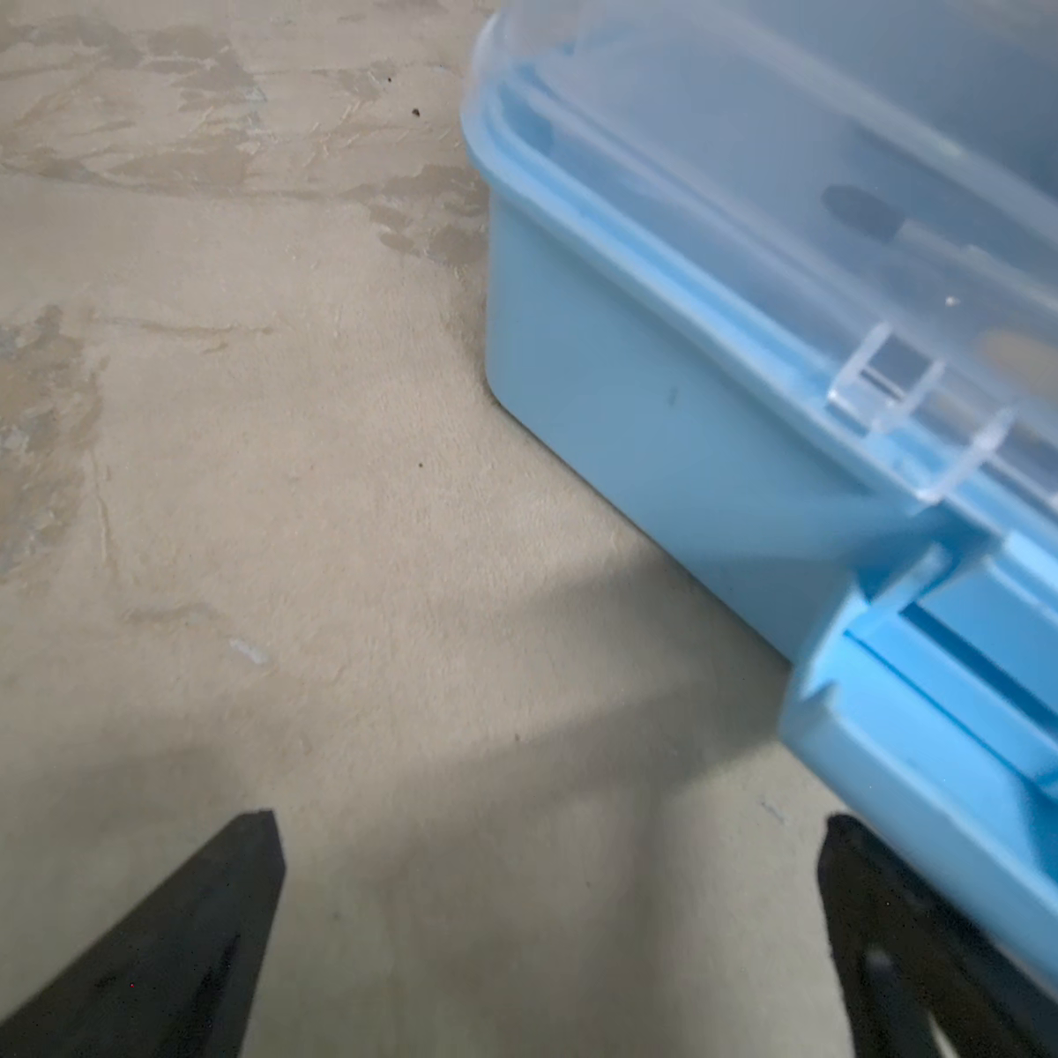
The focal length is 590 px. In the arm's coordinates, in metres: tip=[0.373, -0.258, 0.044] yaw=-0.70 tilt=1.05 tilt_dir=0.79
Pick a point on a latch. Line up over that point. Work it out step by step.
Latch: at (923, 825)
Spot straight below the gripper: (521, 868)
Offset right in the picture ≈ 0.038 m
Offset up in the picture ≈ 0.000 m
Picture right, in the arm's axes = (cos(yaw), sin(yaw)) = (cos(-0.70), sin(-0.70)) = (0.765, -0.644)
Picture up, in the arm's axes = (-sin(yaw), cos(yaw)) = (0.644, 0.765)
Move = offset right × picture right + offset up × picture up = 0.038 × (0.765, -0.644) + 0.000 × (0.644, 0.765) = (0.029, -0.024) m
Goal = tip + move = (0.373, -0.258) + (0.029, -0.024) = (0.402, -0.282) m
Distance to move = √(0.029² + (-0.024)²) = 0.038 m
Lined up to begin with (within 0.02 m)? 0.038 ≥ 0.02, so no
